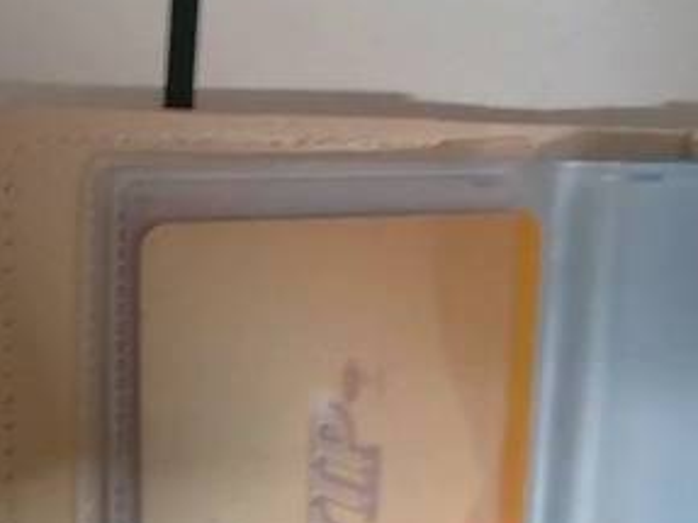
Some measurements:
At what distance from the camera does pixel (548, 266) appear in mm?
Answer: 137
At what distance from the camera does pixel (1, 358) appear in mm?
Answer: 105
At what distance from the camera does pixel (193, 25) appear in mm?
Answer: 111
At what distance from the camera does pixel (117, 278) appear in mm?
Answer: 110
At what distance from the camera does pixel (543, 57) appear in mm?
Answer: 138
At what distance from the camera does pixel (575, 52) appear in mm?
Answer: 141
